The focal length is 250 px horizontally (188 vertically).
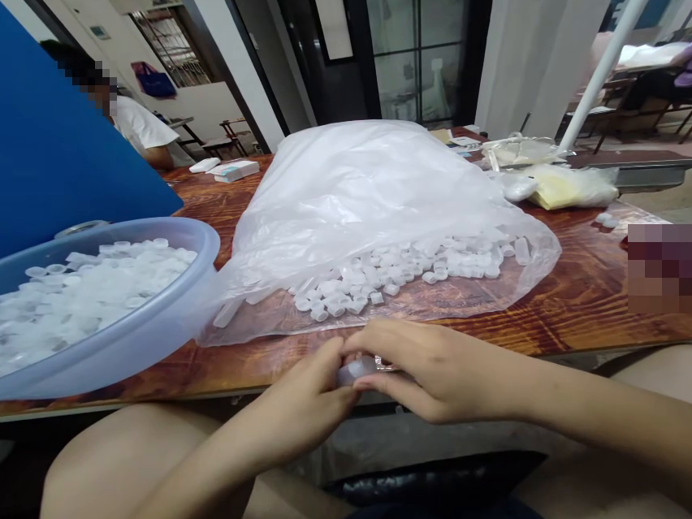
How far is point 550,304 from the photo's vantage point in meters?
0.287

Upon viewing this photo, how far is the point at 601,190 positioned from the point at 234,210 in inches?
31.79

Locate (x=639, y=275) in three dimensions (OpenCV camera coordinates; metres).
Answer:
(0.448, 0.032, 0.340)

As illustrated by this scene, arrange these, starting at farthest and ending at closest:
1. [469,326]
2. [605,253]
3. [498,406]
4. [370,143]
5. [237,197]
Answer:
[237,197] → [370,143] → [605,253] → [469,326] → [498,406]

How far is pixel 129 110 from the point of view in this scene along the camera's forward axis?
41.76 inches

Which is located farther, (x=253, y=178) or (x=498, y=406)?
(x=253, y=178)

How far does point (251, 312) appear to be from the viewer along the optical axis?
0.377 meters

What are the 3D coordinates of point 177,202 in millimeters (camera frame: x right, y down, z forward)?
(-460, -211, 756)

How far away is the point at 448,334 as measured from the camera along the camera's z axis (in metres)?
0.184

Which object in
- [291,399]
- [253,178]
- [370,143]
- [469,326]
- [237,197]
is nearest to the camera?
[291,399]

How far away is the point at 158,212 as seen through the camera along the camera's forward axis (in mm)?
701

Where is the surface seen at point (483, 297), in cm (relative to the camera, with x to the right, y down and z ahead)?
(18.0, 6.5, 31.4)

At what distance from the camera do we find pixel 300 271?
29.4 centimetres

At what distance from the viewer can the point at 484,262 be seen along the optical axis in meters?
0.347

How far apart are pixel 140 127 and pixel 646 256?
1.662m

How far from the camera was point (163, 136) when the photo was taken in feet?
3.870

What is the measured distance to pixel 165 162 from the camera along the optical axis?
123.4 centimetres

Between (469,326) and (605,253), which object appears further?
(605,253)

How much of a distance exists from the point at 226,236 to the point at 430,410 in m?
0.584

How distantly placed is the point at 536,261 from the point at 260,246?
36.5cm

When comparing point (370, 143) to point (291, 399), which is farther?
point (370, 143)

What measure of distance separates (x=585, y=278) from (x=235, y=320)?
1.575 ft

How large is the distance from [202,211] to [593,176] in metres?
0.903
